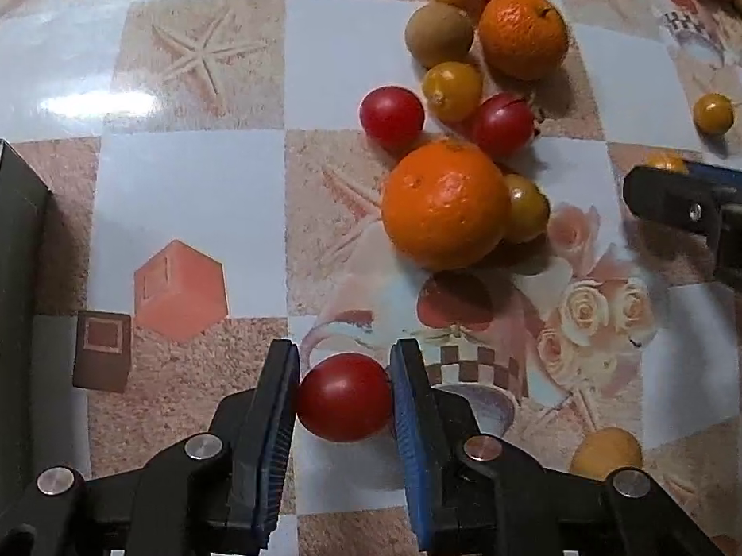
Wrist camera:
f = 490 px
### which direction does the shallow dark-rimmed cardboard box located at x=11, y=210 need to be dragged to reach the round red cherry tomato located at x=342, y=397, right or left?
right

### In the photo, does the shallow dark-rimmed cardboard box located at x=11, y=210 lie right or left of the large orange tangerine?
left

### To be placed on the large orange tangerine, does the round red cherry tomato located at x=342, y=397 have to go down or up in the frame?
up

